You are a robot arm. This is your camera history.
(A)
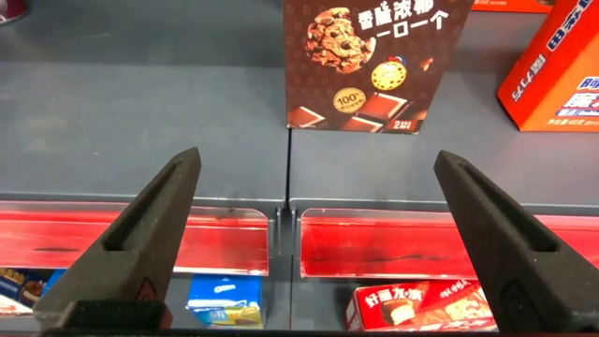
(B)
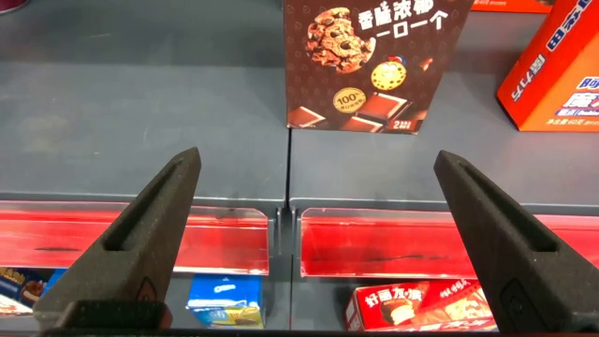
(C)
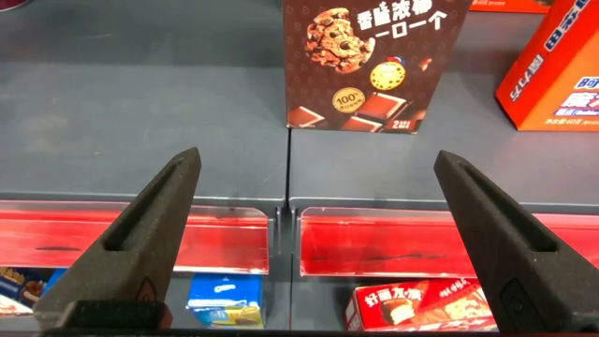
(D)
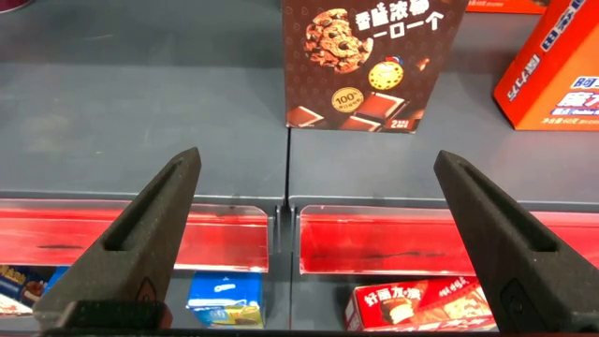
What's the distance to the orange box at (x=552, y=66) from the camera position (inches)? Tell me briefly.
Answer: 7.6 inches from the camera.
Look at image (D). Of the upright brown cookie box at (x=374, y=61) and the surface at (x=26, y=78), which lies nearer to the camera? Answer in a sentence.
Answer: The upright brown cookie box at (x=374, y=61) is closest.
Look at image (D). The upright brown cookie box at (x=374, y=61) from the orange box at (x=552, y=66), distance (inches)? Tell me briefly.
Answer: approx 4.7 inches
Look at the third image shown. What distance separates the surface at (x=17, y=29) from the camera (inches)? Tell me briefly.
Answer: Around 11.6 inches.
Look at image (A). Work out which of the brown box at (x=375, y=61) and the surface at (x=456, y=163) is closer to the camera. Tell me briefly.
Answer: The surface at (x=456, y=163).
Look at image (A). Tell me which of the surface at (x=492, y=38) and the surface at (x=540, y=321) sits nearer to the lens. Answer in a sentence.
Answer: The surface at (x=540, y=321) is nearer.
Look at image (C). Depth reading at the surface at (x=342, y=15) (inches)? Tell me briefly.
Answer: About 6.2 inches.
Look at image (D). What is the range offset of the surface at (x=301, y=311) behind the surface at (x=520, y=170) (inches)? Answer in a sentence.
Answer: It's 13.3 inches deeper.
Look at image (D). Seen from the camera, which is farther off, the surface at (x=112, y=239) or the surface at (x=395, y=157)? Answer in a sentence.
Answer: The surface at (x=395, y=157) is the farther one.
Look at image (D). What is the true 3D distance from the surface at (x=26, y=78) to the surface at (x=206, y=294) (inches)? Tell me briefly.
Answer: approx 12.7 inches
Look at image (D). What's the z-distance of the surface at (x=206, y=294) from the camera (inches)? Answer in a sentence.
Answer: It's about 16.9 inches away.
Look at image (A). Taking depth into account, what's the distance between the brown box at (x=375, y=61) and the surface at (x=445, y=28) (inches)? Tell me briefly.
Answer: Close to 1.5 inches.
